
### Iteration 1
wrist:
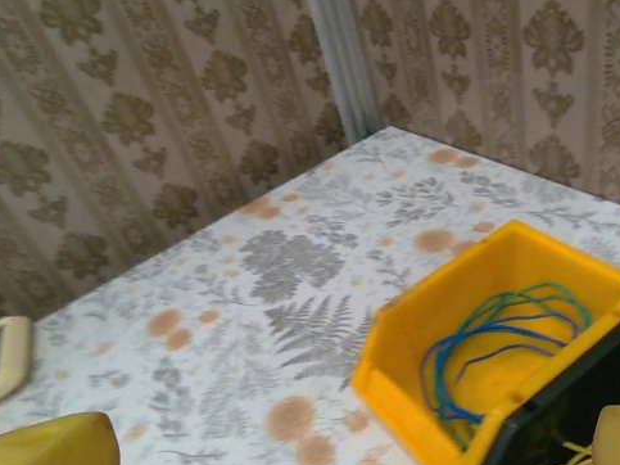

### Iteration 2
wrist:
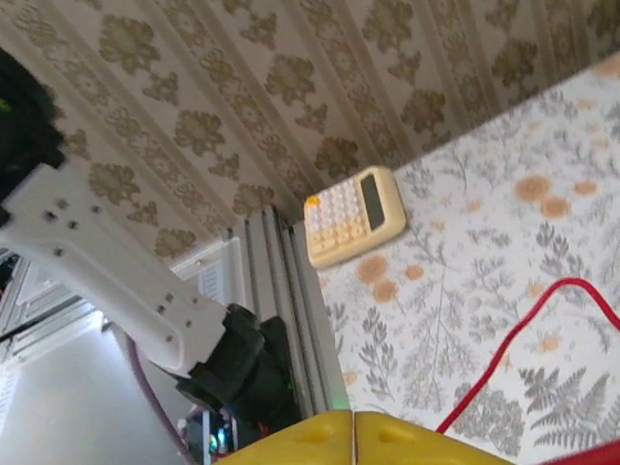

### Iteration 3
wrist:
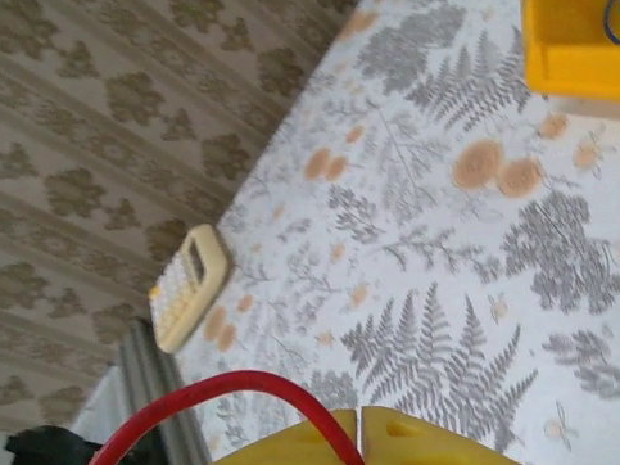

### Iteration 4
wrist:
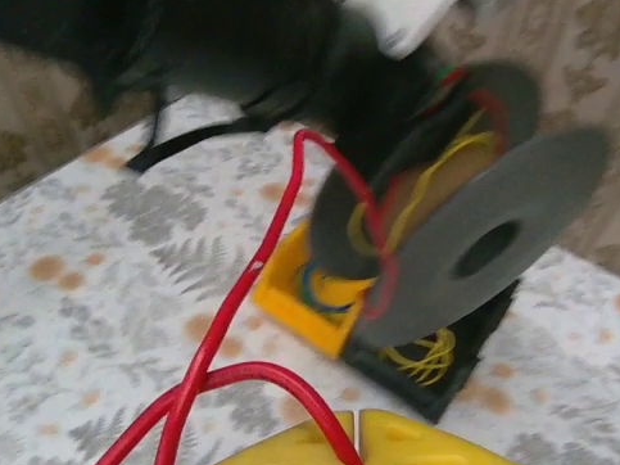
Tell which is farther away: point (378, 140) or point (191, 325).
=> Point (191, 325).
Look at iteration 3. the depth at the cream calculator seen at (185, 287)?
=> Approximately 593mm.
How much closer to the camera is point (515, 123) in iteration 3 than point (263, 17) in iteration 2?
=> 263mm.
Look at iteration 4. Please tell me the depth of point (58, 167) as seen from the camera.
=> Approximately 842mm.
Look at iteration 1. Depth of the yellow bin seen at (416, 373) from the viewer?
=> Approximately 383mm.
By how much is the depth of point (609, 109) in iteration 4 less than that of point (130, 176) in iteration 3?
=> 148mm.
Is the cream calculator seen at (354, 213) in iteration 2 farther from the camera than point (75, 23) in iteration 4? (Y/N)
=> Y.
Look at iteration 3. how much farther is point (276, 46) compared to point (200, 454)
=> Approximately 245mm.
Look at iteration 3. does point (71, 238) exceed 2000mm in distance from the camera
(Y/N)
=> N.
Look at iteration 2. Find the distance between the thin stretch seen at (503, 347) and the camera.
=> Approximately 442mm.
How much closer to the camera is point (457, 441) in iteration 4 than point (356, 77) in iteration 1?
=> 704mm.
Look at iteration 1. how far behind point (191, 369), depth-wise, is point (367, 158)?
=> Approximately 238mm.
